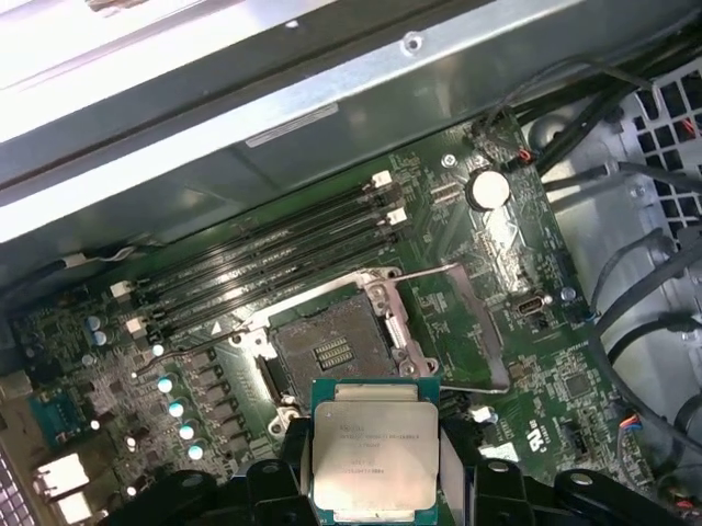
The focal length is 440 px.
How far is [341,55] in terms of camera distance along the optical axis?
0.090 m

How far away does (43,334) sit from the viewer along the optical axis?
245 mm

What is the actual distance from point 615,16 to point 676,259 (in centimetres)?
9.8

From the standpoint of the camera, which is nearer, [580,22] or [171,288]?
[580,22]

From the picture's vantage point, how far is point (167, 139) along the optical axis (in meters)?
0.091

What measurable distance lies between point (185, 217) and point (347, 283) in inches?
3.57

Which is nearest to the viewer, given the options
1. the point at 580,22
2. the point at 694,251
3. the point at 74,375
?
the point at 580,22

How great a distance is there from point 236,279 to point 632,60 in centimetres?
24.8

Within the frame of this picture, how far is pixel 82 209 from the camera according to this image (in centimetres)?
9.4

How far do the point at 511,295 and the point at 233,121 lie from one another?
199 millimetres

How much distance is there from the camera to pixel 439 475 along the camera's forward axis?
0.493 ft

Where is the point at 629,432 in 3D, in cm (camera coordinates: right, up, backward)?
(16.4, -9.6, -25.1)

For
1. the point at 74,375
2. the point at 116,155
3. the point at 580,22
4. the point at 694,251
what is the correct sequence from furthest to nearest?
the point at 74,375 → the point at 694,251 → the point at 580,22 → the point at 116,155

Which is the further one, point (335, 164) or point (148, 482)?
point (148, 482)

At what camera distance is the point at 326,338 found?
0.797ft

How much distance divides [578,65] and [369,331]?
6.92 inches

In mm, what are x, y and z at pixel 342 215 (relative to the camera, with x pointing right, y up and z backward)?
(-3, 30, -238)

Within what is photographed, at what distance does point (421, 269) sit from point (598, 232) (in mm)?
112

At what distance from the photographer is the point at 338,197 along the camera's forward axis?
0.238 m

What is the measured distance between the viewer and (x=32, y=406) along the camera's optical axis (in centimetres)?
23.5

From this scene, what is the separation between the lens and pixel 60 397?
0.801ft

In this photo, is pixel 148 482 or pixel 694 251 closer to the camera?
pixel 694 251

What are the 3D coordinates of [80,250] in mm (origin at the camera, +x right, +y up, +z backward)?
(-121, 9, -194)
